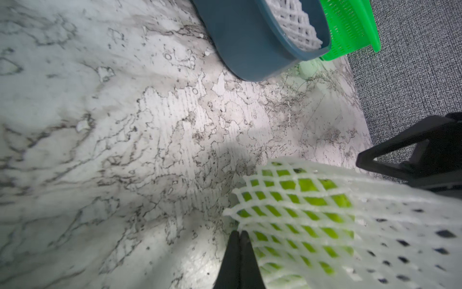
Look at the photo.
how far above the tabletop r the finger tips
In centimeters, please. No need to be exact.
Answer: 3 cm
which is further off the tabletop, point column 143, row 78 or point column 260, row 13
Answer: Point column 260, row 13
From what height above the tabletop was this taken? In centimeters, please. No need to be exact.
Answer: 11 cm
